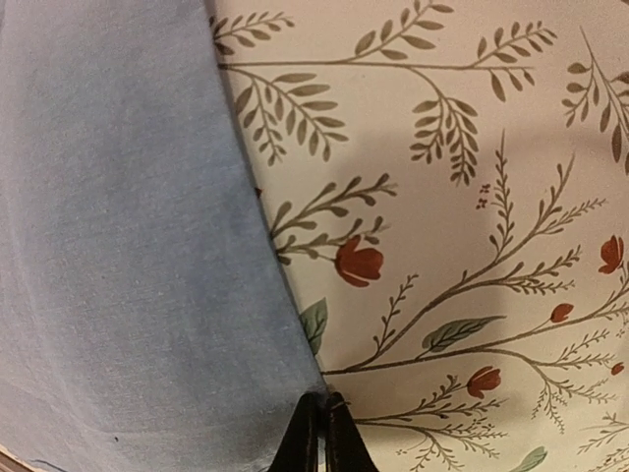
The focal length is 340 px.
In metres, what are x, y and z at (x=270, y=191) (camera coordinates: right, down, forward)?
(-0.011, -0.011, 0.082)

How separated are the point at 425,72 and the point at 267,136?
0.042 meters

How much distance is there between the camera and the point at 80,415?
0.317 ft

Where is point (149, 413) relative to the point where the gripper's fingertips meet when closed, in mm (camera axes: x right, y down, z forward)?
(-58, 9, 0)

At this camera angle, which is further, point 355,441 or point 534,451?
point 534,451

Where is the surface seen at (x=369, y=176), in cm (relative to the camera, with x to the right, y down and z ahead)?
(1.2, -1.4, 7.8)

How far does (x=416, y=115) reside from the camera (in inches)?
2.92

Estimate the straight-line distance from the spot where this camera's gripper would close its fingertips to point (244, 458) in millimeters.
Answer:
38

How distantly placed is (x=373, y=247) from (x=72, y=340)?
0.340 ft

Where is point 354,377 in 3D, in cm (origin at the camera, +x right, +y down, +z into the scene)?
(1.1, 4.1, 9.1)

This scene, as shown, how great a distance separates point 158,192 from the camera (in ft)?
0.268

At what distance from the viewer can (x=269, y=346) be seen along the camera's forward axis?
8.9cm

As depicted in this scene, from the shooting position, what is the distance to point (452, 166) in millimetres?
76

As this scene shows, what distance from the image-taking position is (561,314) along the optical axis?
3.18 inches

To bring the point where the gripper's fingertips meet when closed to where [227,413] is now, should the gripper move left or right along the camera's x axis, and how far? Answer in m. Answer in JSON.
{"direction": "left", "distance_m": 0.030}

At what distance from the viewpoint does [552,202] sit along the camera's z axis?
75 mm

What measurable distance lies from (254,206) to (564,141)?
0.085 meters

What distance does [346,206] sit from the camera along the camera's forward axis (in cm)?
8.1

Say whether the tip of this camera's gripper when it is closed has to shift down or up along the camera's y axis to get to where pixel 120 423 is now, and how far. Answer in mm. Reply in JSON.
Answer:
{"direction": "down", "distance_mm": 18}

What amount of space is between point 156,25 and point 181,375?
0.103 meters

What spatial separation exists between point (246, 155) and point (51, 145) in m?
0.066

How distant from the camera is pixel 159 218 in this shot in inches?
3.26

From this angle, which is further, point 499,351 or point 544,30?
point 499,351

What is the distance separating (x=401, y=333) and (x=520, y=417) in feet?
0.198
